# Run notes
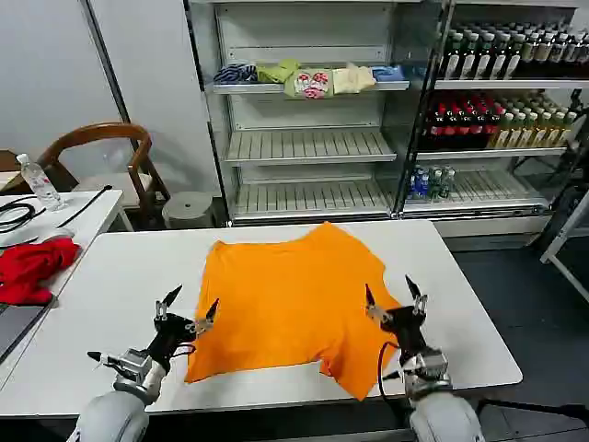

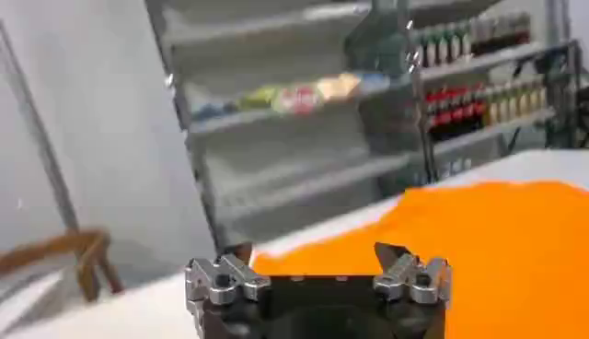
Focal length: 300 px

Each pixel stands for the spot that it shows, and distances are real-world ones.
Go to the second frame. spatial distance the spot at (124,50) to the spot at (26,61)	0.37 meters
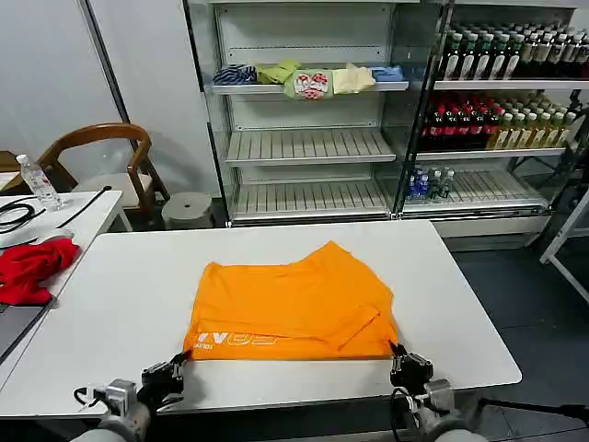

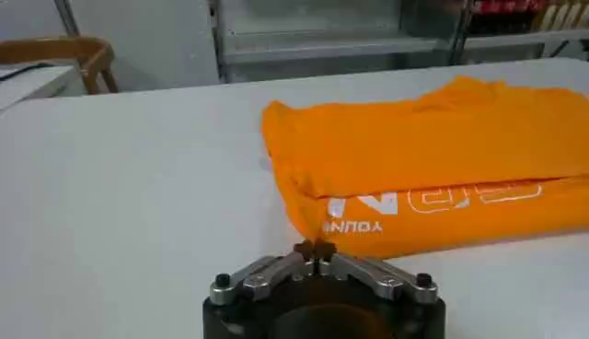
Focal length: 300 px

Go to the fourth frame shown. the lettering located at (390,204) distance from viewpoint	0.27 meters
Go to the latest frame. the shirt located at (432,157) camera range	0.34 meters
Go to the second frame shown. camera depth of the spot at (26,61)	1.24 meters
